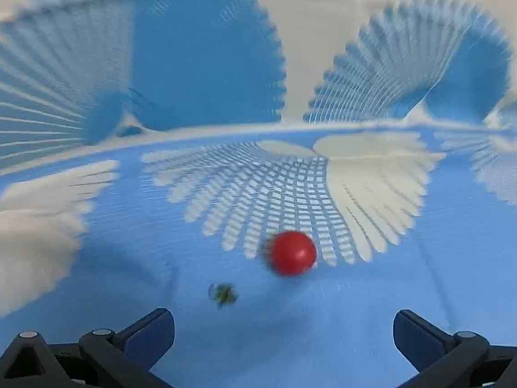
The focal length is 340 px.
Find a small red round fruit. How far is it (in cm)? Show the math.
Location: (294, 253)
Edges: (270, 253), (316, 253)
Span in pixels = 316 - 270 = 46 px
Actual span ~ 3.2 cm
Depth = focal length * actual span / span in pixels = 340 * 3.2 / 46 = 23.7 cm
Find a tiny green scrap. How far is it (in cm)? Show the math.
Location: (222, 293)
Edges: (209, 297), (236, 292)
Span in pixels = sqrt((236 - 209)**2 + (297 - 292)**2) = 27 px
Actual span ~ 1.9 cm
Depth = focal length * actual span / span in pixels = 340 * 1.9 / 27 = 23.9 cm
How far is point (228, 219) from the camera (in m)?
0.248
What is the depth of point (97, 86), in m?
0.209
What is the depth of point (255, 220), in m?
0.253
